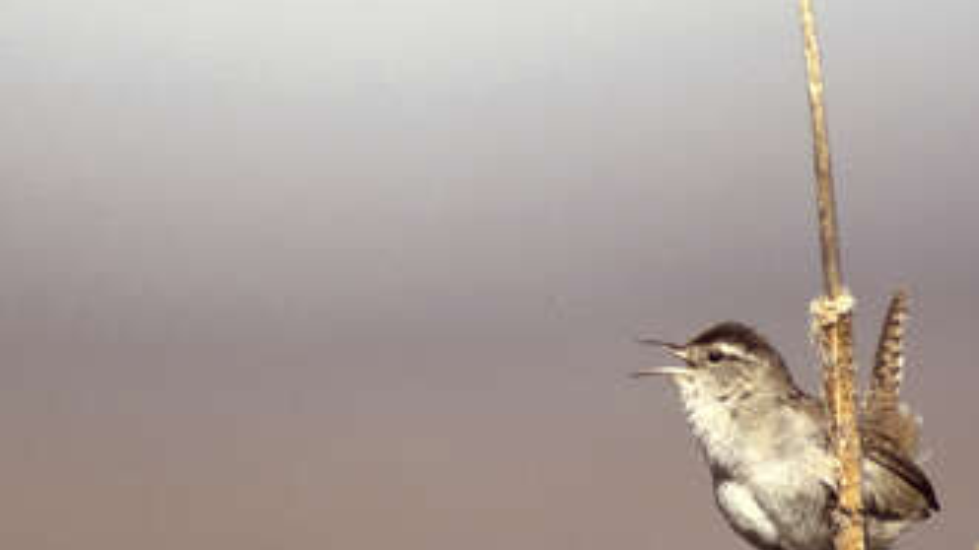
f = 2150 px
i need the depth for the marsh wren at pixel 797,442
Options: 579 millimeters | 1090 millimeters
579 millimeters
